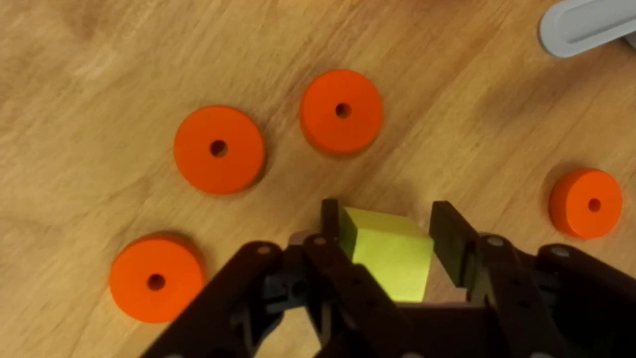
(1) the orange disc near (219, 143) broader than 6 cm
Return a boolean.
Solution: False
